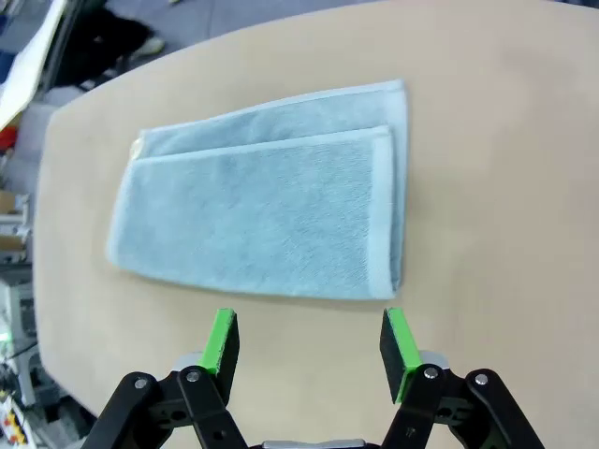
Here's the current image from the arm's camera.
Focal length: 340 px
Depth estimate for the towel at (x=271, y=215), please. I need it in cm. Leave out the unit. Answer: 31.6
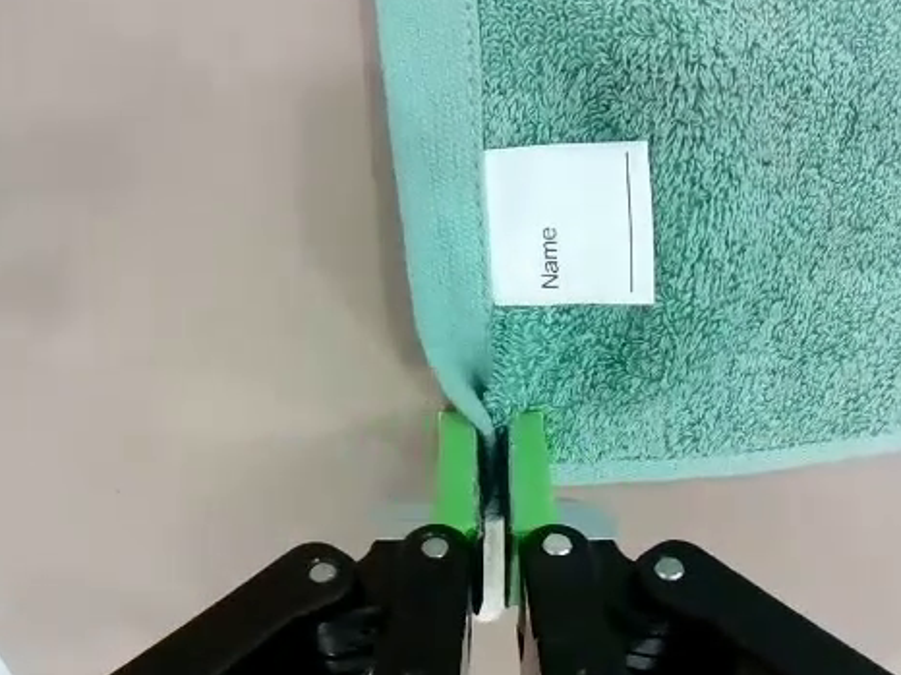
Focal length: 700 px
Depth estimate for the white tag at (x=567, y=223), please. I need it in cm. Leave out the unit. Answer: 13.6
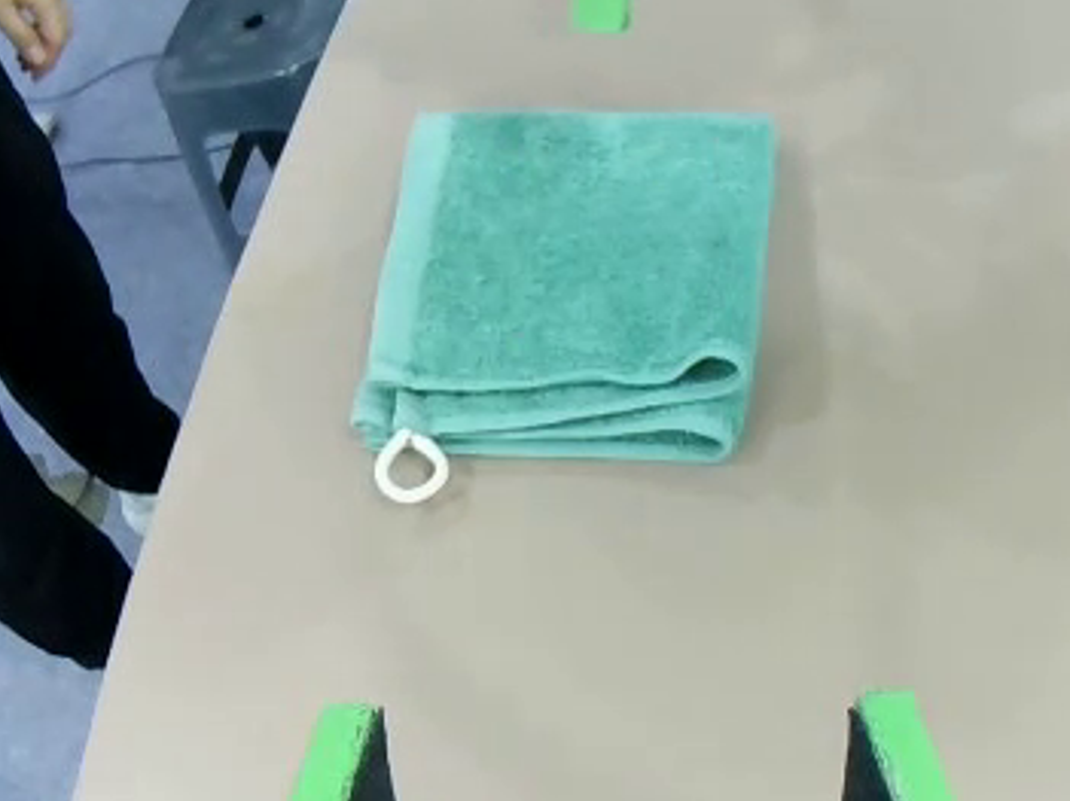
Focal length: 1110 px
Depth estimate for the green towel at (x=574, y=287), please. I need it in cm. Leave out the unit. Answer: 49.4
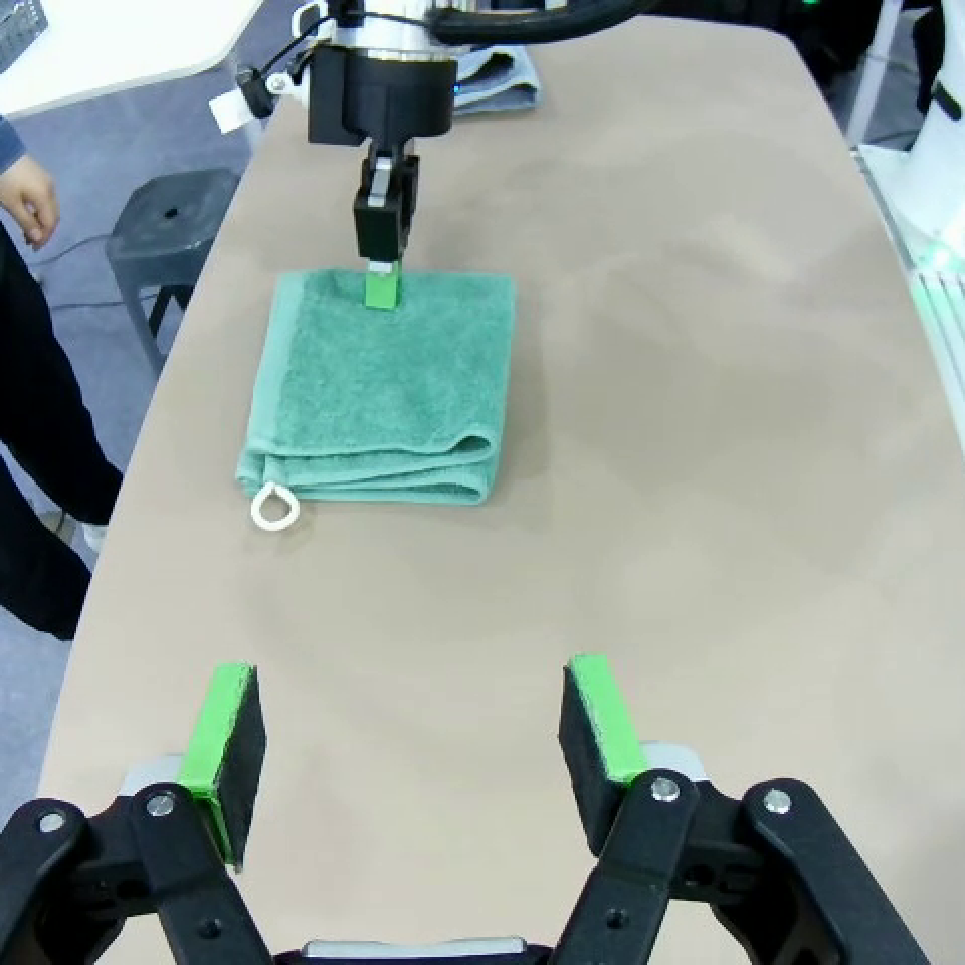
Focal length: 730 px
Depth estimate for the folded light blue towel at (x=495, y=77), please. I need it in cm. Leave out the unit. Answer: 62.9
